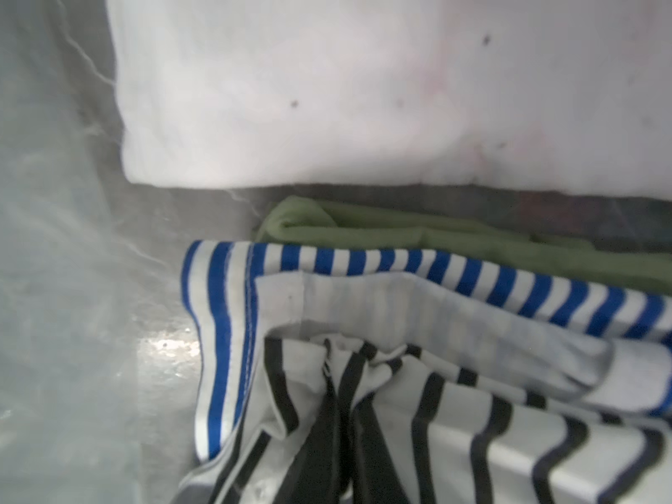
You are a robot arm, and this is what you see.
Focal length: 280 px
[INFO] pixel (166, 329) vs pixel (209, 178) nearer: pixel (209, 178)
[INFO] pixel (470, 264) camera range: 90 mm
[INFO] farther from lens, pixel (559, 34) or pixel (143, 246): pixel (143, 246)
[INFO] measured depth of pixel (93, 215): 101 mm
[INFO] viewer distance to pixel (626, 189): 95 mm
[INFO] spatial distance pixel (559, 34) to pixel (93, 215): 156 mm
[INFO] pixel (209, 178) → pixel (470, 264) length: 88 mm
